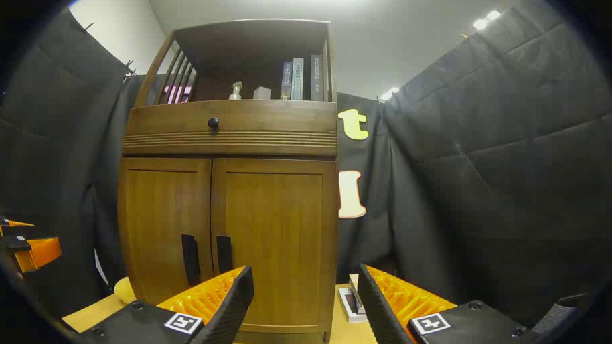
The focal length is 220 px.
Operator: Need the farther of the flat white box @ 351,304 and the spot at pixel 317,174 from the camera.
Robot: The flat white box @ 351,304.
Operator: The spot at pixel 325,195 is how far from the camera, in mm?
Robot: 461 mm.
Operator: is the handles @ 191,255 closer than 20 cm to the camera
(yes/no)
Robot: No.
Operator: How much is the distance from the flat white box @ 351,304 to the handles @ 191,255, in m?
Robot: 0.631 m.
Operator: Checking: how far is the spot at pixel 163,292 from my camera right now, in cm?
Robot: 38.5 cm.
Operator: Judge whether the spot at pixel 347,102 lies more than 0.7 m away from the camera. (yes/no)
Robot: Yes.
